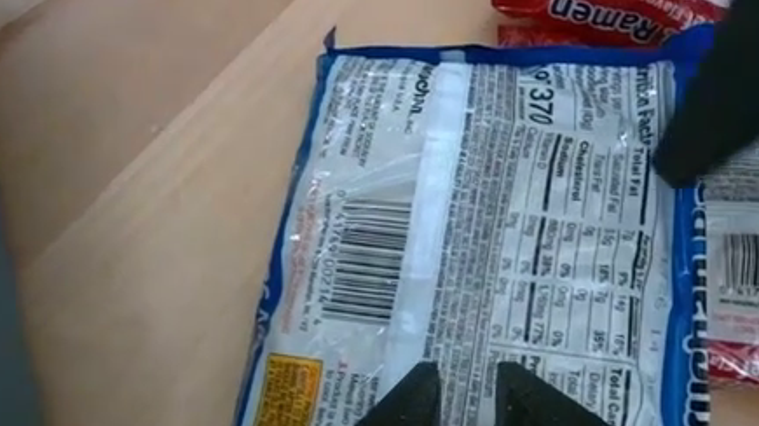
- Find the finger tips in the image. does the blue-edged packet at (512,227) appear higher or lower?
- higher
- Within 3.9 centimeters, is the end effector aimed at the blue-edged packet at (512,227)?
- yep
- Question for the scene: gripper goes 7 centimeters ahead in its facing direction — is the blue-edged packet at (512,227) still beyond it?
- nope
